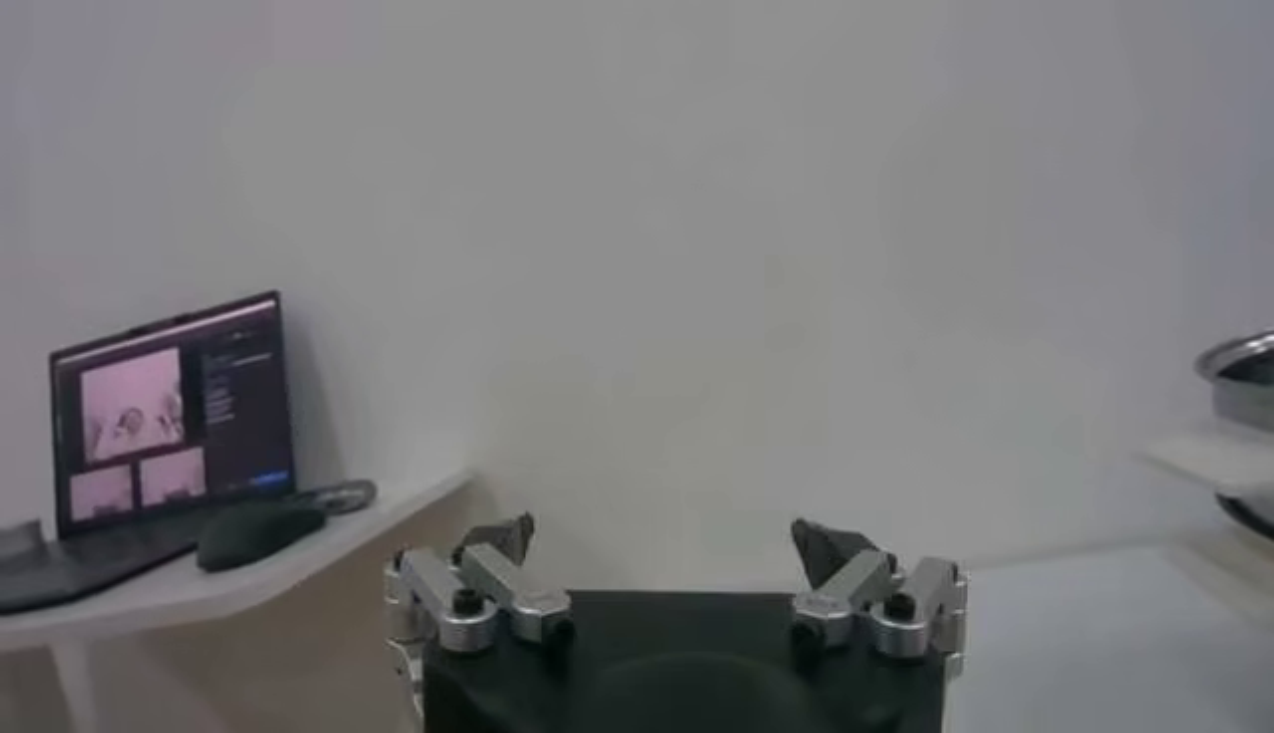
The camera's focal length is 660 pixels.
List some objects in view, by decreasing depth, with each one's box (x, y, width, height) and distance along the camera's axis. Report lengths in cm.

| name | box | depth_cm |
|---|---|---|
| black laptop | [0, 293, 297, 320] | 81.0 |
| black computer mouse | [197, 502, 129, 70] | 51.4 |

